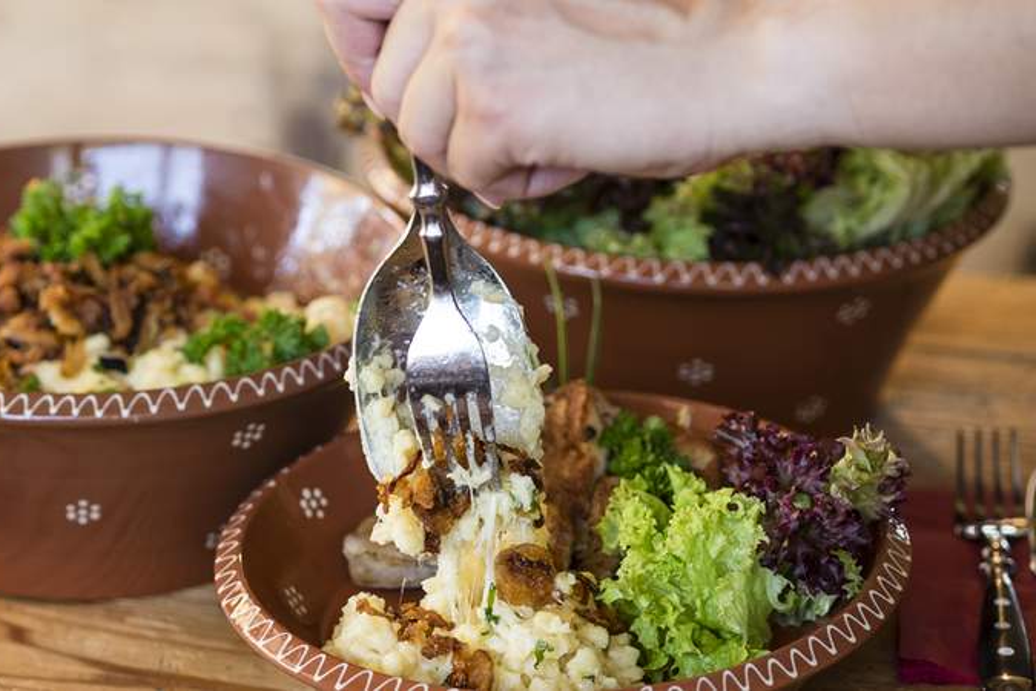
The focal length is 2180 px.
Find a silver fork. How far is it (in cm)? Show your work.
Position in the image: (441, 343)
Opposite edges: (432, 171), (432, 459)
Apparent span = 459 − 171 = 288 px
Actual span ≈ 9.6 cm
Distance = focal length × actual span ÷ apparent span = 2180 × 9.6 ÷ 288 = 72.7 cm
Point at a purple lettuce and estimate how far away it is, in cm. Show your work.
Position in the image: (795, 501)
Opposite edges: (743, 413), (846, 590)
Apparent span = √((846 − 743)² + (590 − 413)²) = 205 px
Actual span ≈ 6.8 cm
Distance = focal length × actual span ÷ apparent span = 2180 × 6.8 ÷ 205 = 72.3 cm
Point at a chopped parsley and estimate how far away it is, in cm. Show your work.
Position in the image: (83, 223)
Opposite edges: (13, 215), (152, 232)
Apparent span = √((152 − 13)² + (232 − 215)²) = 140 px
Actual span ≈ 5.8 cm
Distance = focal length × actual span ÷ apparent span = 2180 × 5.8 ÷ 140 = 90.3 cm
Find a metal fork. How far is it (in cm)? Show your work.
Position in the image: (445, 346)
Opposite edges: (421, 162), (470, 469)
Apparent span = √((470 − 421)² + (469 − 162)²) = 311 px
Actual span ≈ 10.3 cm
Distance = focal length × actual span ÷ apparent span = 2180 × 10.3 ÷ 311 = 72.2 cm
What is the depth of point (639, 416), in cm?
80.1
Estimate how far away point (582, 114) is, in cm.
64.3
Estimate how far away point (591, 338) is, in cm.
89.6
